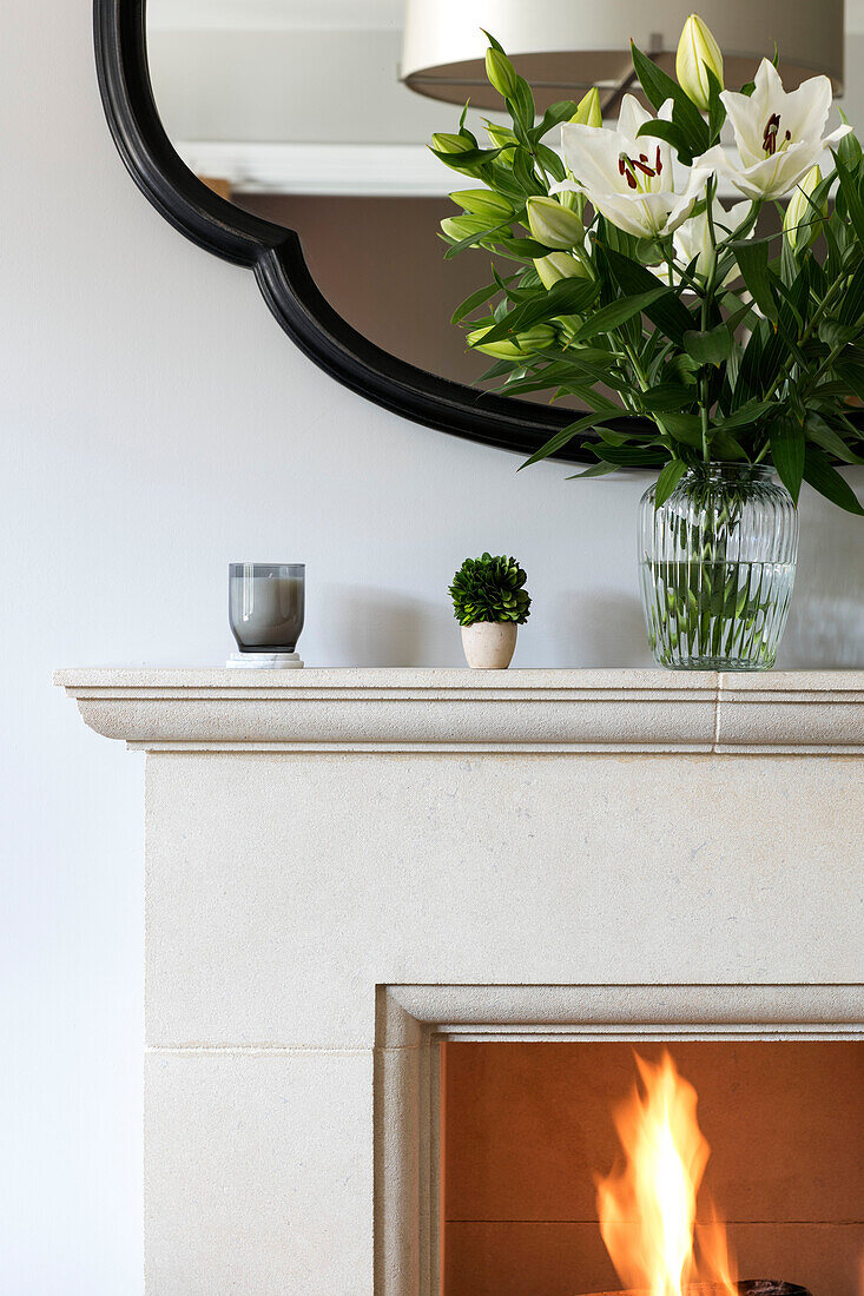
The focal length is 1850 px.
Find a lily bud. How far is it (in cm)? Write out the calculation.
Position in the image: (697, 61)
Opposite edges: (696, 13), (704, 112)
Size in the image = √((704 − 696)² + (112 − 13)²) = 99 px
True size ≈ 10.3 cm
Distance = focal length × true size / size in the image = 1850 × 10.3 / 99 = 192.5 cm
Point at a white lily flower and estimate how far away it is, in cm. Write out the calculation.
Position in the image: (630, 173)
Opposite edges: (566, 121), (685, 219)
Size in the image = √((685 − 566)² + (219 − 121)²) = 154 px
True size ≈ 15.5 cm
Distance = focal length × true size / size in the image = 1850 × 15.5 / 154 = 186.2 cm
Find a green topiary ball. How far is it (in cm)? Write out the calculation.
Position in the image: (489, 592)
Opposite edges: (450, 590), (528, 594)
Size in the image = √((528 − 450)² + (594 − 590)²) = 78 px
True size ≈ 8.7 cm
Distance = focal length × true size / size in the image = 1850 × 8.7 / 78 = 206.3 cm
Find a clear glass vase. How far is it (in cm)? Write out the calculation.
Position in the image: (718, 568)
Opposite edges: (705, 669), (731, 464)
Size in the image = √((731 − 705)² + (669 − 464)²) = 207 px
True size ≈ 22.3 cm
Distance = focal length × true size / size in the image = 1850 × 22.3 / 207 = 199.3 cm
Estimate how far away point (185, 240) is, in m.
2.260
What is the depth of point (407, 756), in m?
2.008
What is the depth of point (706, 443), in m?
1.939
